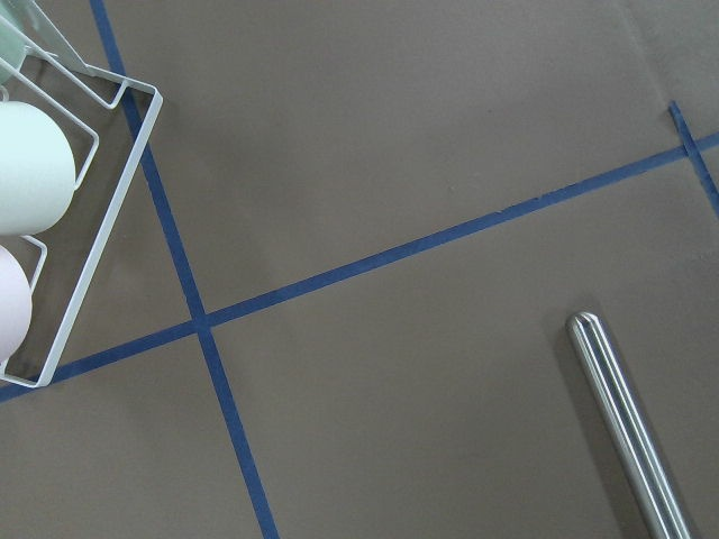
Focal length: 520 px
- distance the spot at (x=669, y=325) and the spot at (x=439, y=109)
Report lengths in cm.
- 23.6 cm
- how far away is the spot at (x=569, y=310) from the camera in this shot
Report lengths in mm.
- 385 mm
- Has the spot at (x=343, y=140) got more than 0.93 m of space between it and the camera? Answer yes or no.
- no
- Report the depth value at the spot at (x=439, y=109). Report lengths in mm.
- 403 mm
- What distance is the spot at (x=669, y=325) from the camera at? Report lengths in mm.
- 387 mm
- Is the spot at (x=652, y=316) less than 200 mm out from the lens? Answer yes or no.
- no
